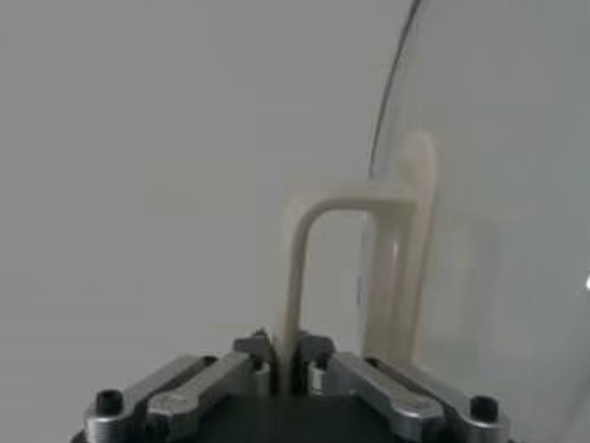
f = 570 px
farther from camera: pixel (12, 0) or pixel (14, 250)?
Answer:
pixel (14, 250)
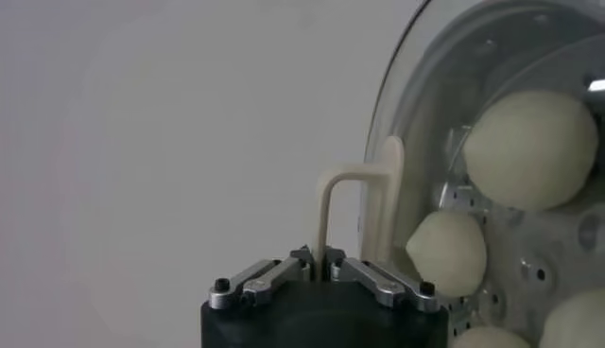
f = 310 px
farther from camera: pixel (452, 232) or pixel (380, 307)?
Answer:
pixel (452, 232)
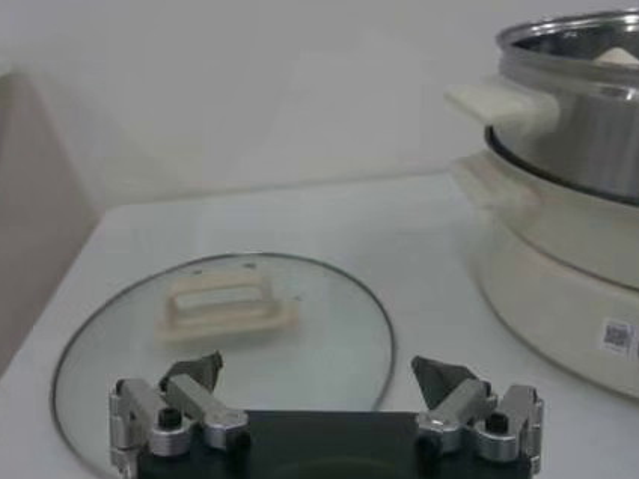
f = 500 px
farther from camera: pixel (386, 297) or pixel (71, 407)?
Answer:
pixel (386, 297)
